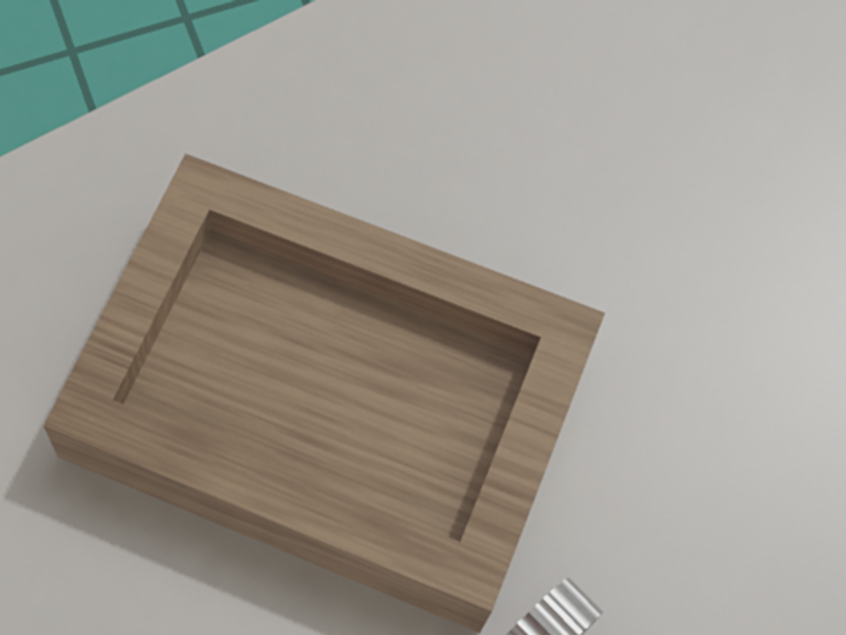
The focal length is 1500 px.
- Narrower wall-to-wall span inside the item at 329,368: 0.04 m
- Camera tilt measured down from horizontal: 66 degrees
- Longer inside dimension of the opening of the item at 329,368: 0.06 m
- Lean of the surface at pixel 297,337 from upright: 90 degrees
